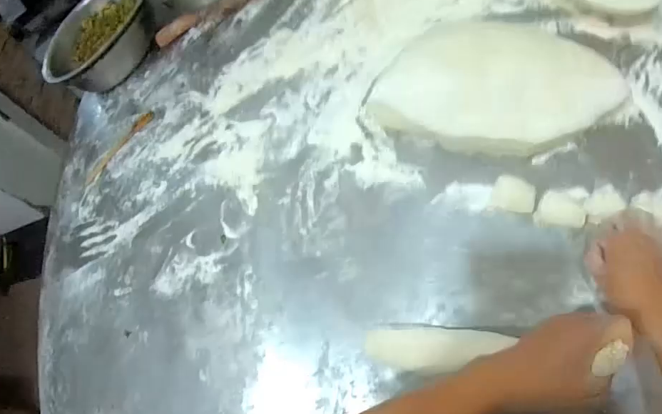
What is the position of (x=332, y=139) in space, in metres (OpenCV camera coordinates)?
(-0.001, -0.094, 0.621)

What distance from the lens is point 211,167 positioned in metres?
0.669

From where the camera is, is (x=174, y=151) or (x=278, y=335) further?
(x=174, y=151)

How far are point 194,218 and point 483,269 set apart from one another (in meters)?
0.423

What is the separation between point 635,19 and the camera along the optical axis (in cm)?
56.8

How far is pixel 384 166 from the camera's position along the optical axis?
0.581 metres

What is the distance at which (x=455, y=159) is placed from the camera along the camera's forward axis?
1.836 feet

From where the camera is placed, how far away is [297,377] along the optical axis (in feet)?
1.701

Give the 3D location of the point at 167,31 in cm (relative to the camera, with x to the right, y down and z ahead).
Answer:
(-38.0, -38.0, 85.5)

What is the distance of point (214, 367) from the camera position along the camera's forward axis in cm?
55.4

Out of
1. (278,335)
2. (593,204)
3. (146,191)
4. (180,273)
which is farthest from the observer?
(146,191)

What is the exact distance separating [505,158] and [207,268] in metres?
0.432

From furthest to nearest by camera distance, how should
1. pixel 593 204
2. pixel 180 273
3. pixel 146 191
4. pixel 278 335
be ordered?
pixel 146 191
pixel 180 273
pixel 278 335
pixel 593 204

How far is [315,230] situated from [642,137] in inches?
18.45

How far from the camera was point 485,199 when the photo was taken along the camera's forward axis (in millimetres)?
528

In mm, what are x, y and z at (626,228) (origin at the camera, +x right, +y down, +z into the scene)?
(311, 14, 391)

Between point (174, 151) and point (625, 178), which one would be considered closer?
point (625, 178)

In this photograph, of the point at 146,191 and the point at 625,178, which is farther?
the point at 146,191

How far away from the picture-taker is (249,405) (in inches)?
20.69

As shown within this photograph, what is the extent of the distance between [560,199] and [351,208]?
26.5cm

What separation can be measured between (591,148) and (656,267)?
8.40 inches

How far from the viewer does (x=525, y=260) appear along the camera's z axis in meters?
0.492

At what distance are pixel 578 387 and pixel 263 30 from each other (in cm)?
74.2
